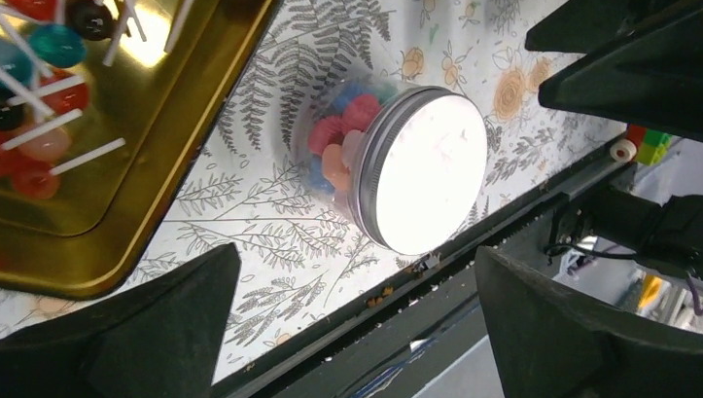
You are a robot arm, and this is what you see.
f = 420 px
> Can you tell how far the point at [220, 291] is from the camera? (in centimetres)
13.0
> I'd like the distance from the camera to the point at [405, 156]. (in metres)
0.183
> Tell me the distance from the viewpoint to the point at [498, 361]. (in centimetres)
12.1
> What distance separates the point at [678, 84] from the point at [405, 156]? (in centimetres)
12.4
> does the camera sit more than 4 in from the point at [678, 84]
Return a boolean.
true
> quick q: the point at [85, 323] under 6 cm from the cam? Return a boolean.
false
